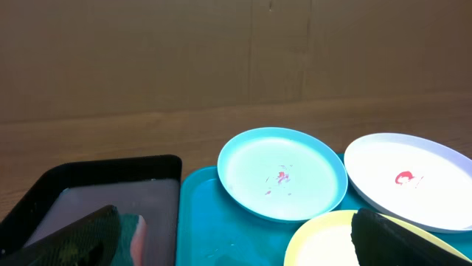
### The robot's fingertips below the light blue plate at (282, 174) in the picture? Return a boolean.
true

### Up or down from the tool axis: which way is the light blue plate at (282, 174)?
down

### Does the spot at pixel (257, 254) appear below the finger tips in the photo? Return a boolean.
true

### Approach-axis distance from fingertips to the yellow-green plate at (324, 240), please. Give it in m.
0.115 meters

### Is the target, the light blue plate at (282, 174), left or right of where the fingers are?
right

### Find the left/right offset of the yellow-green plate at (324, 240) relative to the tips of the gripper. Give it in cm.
9.8 centimeters right

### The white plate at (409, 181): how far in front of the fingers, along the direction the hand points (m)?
0.209 meters

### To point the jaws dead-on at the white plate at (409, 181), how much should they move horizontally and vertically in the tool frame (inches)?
9.9 inches right and 5.6 inches down

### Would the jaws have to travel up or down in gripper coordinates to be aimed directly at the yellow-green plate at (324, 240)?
down

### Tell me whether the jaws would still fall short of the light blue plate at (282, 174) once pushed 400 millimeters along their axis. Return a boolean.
false

